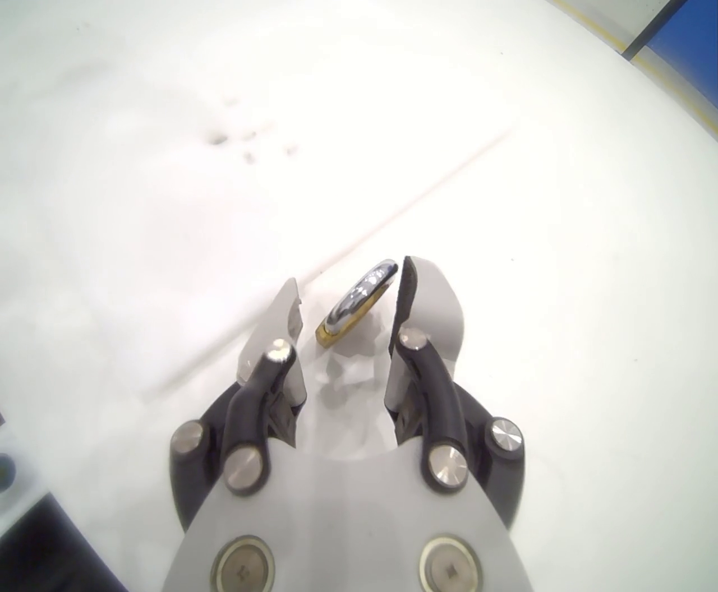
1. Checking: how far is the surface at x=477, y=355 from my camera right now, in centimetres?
Maybe 15.6 centimetres.
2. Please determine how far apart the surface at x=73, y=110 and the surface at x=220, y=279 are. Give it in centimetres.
My estimate is 16.7 centimetres.
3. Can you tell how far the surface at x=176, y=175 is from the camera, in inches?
It's 6.4 inches away.
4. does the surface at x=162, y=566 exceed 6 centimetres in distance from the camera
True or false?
true
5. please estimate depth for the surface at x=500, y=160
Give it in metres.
It's about 0.199 metres away.
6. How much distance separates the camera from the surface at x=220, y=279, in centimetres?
About 14.9 centimetres from the camera.
